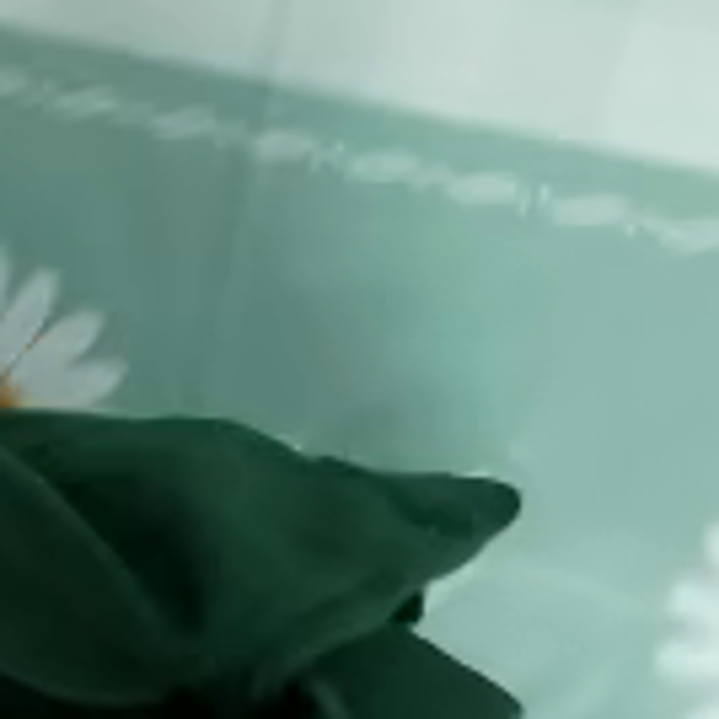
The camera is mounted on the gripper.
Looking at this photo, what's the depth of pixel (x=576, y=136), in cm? Maybe 41.7 centimeters.
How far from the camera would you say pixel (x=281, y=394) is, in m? The depth is 0.430 meters.
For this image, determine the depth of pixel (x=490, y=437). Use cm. 42.5 centimeters from the camera.
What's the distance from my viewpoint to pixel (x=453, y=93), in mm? I'd say 420 millimeters.
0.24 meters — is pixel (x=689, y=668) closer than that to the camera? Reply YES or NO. NO
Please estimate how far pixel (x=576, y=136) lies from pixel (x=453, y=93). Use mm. Around 42 millimeters, point to point.
